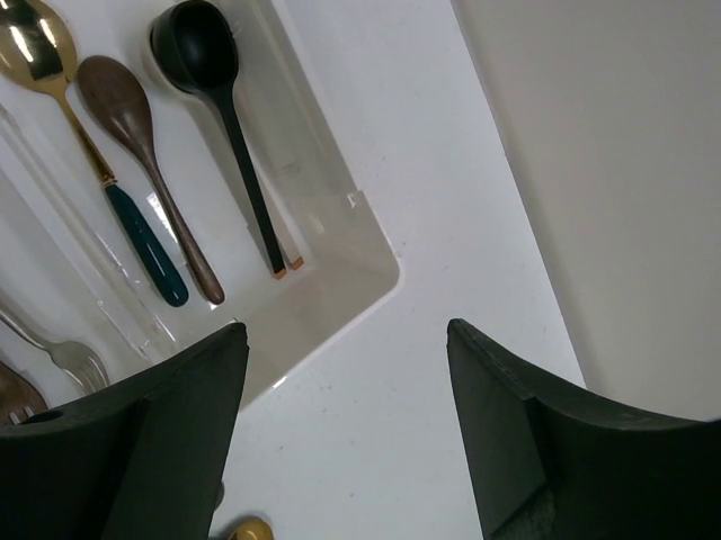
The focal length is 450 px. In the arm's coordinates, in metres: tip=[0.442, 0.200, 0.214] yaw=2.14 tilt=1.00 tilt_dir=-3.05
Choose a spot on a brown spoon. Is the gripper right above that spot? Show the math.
Brown spoon: pixel (118, 101)
Going straight down, the gripper lands at: (201, 297)
Gap right in the image ~ -0.049 m
Gap up in the image ~ 0.114 m
Image right, in the arm's axes = (cos(yaw), sin(yaw)) = (cos(2.14), sin(2.14)) = (-0.539, 0.842)
Image up, in the arm's axes = (-sin(yaw), cos(yaw)) = (-0.842, -0.539)
Move = gap right * image right + gap up * image up = -0.049 * (-0.539, 0.842) + 0.114 * (-0.842, -0.539) = (-0.070, -0.103) m
New position = tip + move = (0.442, 0.200) + (-0.070, -0.103) = (0.372, 0.097) m
Distance to move = sqrt((-0.070)**2 + (-0.103)**2) = 0.125 m
Lined up (within 0.02 m)? 0.125 >= 0.02, so no
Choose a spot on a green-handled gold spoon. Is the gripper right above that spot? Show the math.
Green-handled gold spoon: pixel (148, 253)
Going straight down, the gripper lands at: (201, 297)
Gap right in the image ~ -0.033 m
Gap up in the image ~ 0.030 m
Image right, in the arm's axes = (cos(yaw), sin(yaw)) = (cos(2.14), sin(2.14)) = (-0.539, 0.842)
Image up, in the arm's axes = (-sin(yaw), cos(yaw)) = (-0.842, -0.539)
Move = gap right * image right + gap up * image up = -0.033 * (-0.539, 0.842) + 0.030 * (-0.842, -0.539) = (-0.007, -0.044) m
New position = tip + move = (0.442, 0.200) + (-0.007, -0.044) = (0.435, 0.156) m
Distance to move = sqrt((-0.007)**2 + (-0.044)**2) = 0.045 m
Lined up (within 0.02 m)? 0.045 >= 0.02, so no
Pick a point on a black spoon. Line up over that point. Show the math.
Black spoon: pixel (201, 62)
Going straight down, the gripper lands at: (201, 297)
Gap right in the image ~ -0.011 m
Gap up in the image ~ 0.135 m
Image right, in the arm's axes = (cos(yaw), sin(yaw)) = (cos(2.14), sin(2.14)) = (-0.539, 0.842)
Image up, in the arm's axes = (-sin(yaw), cos(yaw)) = (-0.842, -0.539)
Move = gap right * image right + gap up * image up = -0.011 * (-0.539, 0.842) + 0.135 * (-0.842, -0.539) = (-0.108, -0.082) m
New position = tip + move = (0.442, 0.200) + (-0.108, -0.082) = (0.334, 0.118) m
Distance to move = sqrt((-0.108)**2 + (-0.082)**2) = 0.136 m
Lined up to begin with (within 0.02 m)? 0.136 >= 0.02, so no
